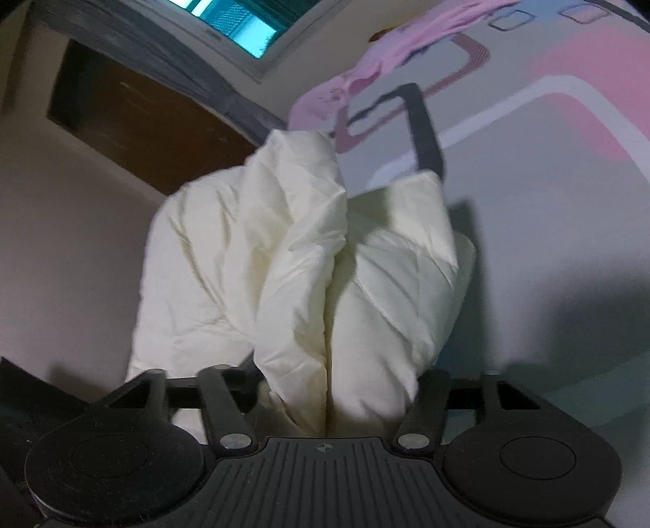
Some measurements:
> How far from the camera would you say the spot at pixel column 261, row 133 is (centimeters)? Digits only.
157.7
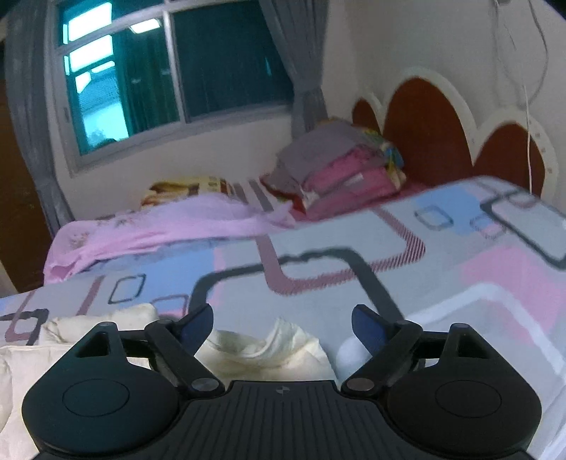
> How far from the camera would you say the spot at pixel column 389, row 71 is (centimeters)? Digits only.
118.9
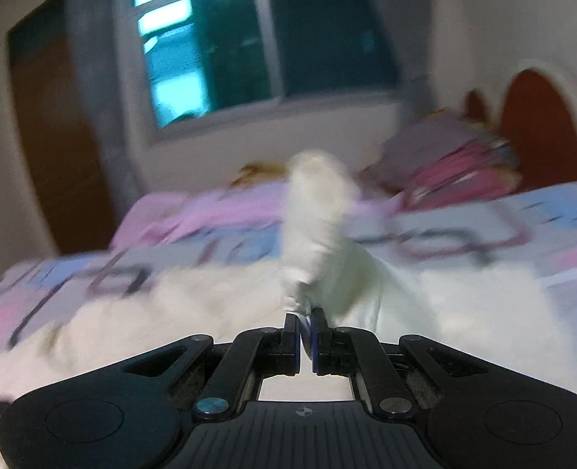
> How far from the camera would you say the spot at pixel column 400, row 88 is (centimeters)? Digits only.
163.8
